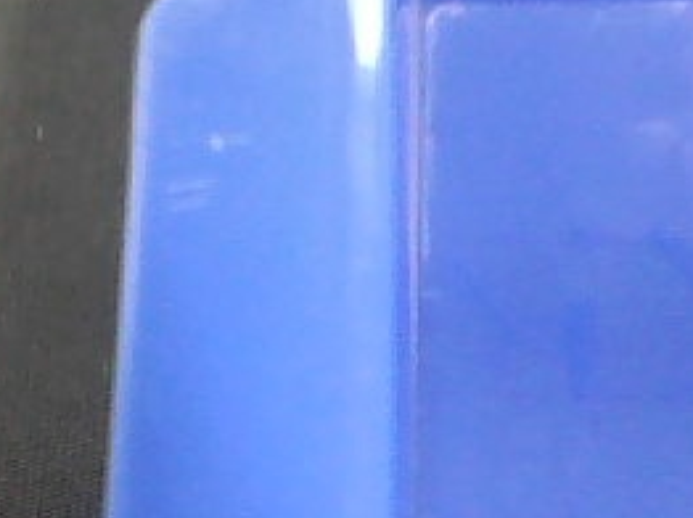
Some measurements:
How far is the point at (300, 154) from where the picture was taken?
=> 10.0 cm
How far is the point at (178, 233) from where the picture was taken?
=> 9.7 cm
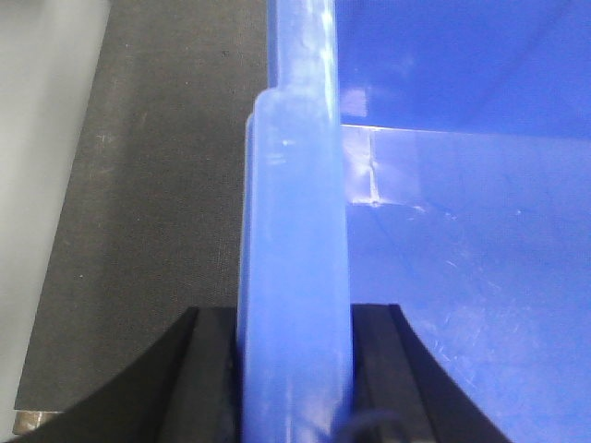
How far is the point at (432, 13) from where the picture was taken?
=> 22.4 cm
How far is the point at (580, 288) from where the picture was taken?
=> 29.4 cm
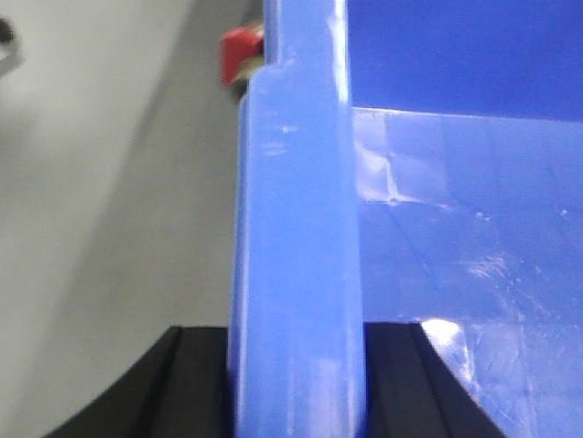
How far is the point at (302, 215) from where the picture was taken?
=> 11.1 cm
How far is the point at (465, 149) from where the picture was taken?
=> 31.1 cm
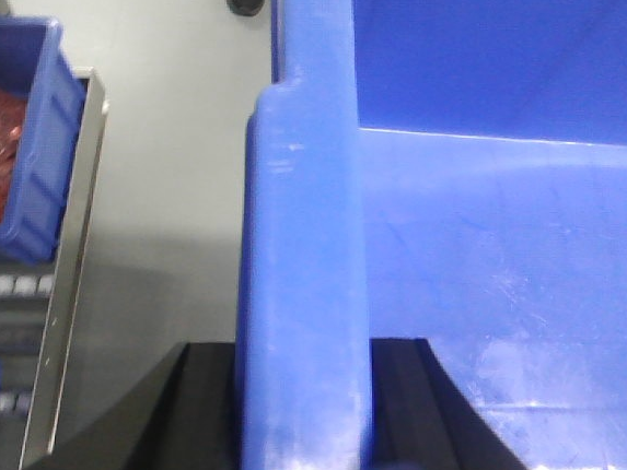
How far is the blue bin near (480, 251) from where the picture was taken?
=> 30.5 cm
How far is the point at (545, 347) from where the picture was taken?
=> 29.4 cm
